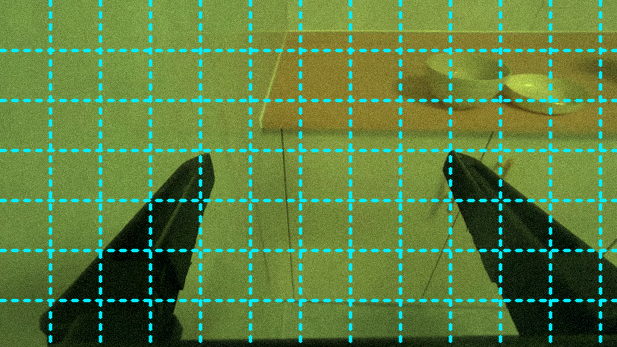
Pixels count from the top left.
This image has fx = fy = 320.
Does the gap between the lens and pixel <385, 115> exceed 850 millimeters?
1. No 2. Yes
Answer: 1
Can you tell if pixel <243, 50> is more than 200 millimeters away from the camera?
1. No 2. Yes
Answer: 2
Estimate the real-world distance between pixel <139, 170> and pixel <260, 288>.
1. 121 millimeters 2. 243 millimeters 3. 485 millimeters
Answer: 3
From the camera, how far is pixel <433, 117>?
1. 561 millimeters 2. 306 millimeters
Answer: 1
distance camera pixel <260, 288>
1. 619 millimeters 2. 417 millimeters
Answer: 1
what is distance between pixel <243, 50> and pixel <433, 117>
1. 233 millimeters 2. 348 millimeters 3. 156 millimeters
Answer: 2
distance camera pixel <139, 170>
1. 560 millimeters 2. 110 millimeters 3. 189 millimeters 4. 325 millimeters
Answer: 3
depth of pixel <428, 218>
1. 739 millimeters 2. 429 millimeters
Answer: 1
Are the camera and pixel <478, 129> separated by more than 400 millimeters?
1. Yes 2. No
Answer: 1
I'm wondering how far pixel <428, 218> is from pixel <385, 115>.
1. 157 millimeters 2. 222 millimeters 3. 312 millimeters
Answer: 3
